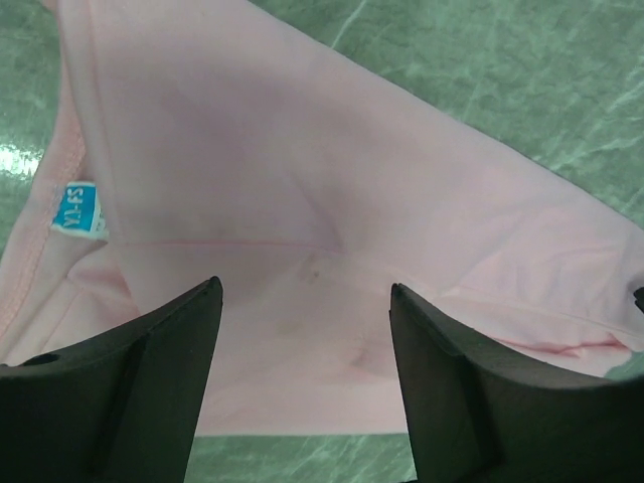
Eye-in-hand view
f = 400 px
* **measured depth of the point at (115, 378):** 7.5 centimetres
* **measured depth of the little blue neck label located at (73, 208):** 16.2 centimetres
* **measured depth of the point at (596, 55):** 24.9 centimetres
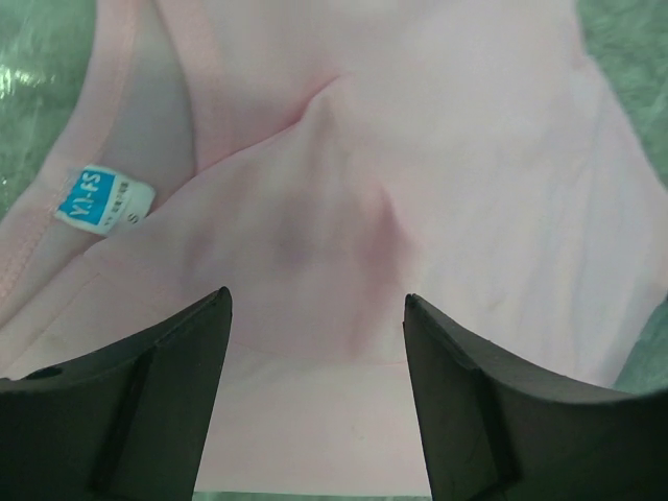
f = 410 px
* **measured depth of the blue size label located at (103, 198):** 15.3 centimetres
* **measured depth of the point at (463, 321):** 28.8 centimetres
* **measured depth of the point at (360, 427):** 26.4 centimetres
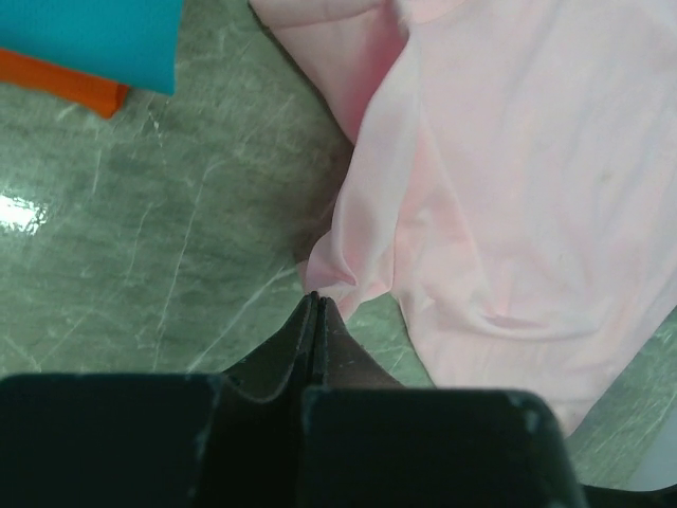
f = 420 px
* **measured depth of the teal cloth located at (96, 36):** 11.1 centimetres
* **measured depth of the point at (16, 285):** 18.9 centimetres
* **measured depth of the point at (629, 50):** 33.3 centimetres
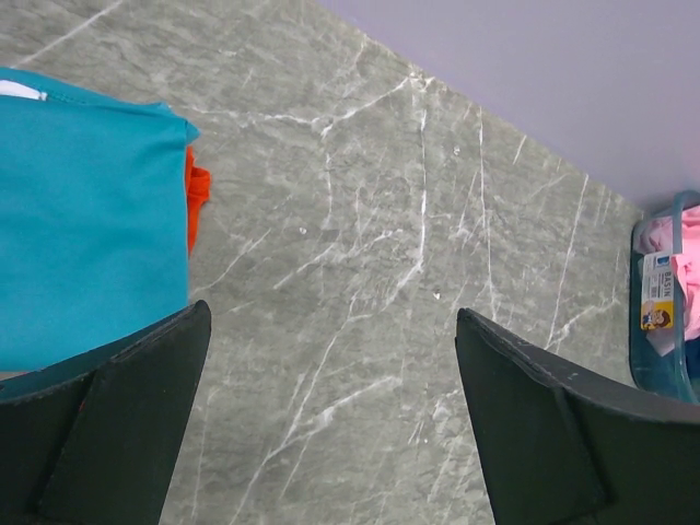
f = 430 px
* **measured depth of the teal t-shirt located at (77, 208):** 25.8 centimetres
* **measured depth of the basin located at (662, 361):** 62.2 centimetres
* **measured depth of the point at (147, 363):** 10.4 centimetres
